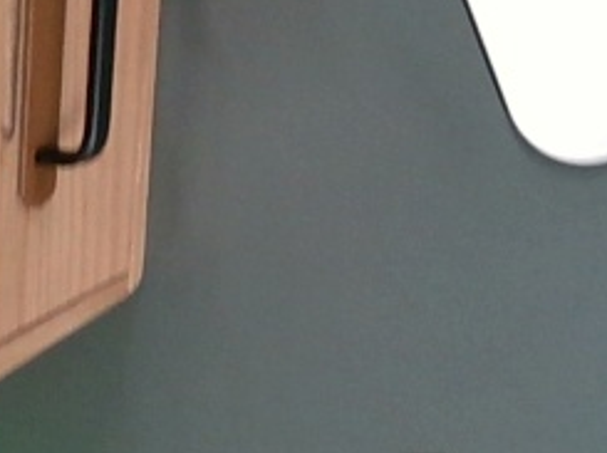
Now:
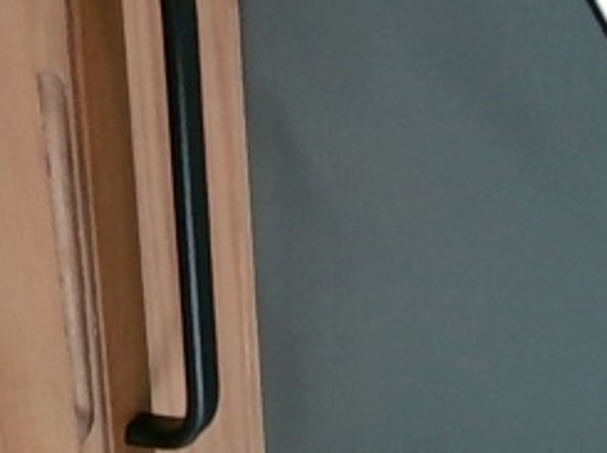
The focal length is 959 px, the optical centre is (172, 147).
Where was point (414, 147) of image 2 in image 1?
[288, 7]
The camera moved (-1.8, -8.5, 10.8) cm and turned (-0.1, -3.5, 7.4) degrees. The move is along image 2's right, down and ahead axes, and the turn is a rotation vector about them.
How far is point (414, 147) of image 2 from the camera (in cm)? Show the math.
Match in image 1: (288, 7)
Lens distortion: small
Without the rotation = (288, 7) rotated by (0.1, 3.5, -7.4) degrees = (328, -14)
Parallax in y = -14 − 147 = -161 px
Pixels from centre = -14 − 147 = -161 px
Depth = (focal length × move down − pixels from centre × move ahead) ÷ parallax = (959 × (-8.5) − (-161) × 10.8) ÷ (-161) = (-8151.5 − (-1738.8)) ÷ (-161) = -6412.7 ÷ (-161) = 39.8 cm
